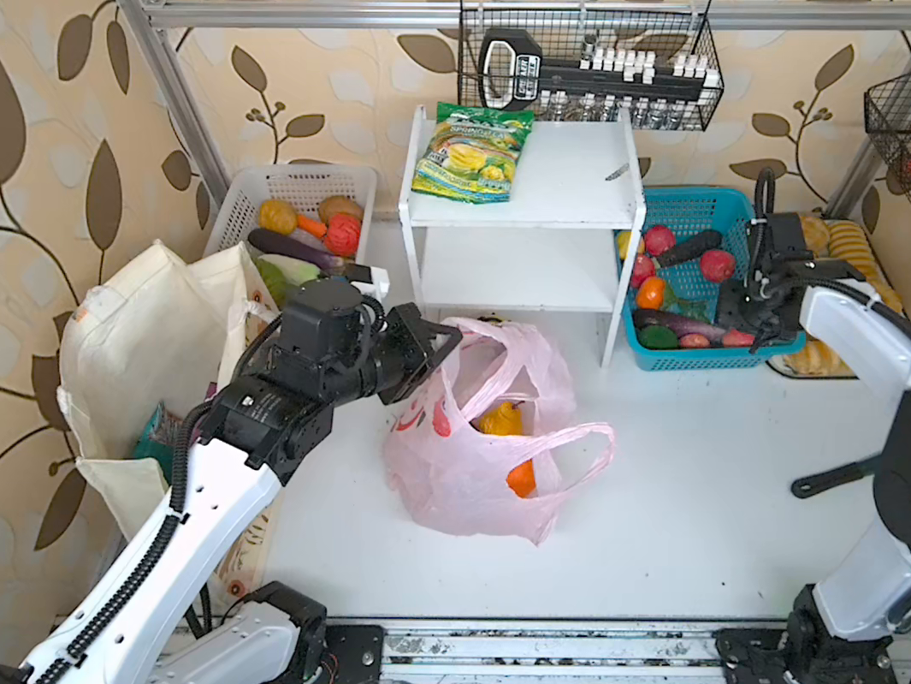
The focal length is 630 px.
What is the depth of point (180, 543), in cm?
43.9
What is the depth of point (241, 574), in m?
0.809
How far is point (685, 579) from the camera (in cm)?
81.8
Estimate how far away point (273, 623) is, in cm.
62.5
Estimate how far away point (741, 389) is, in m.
0.984
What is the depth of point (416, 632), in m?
0.783
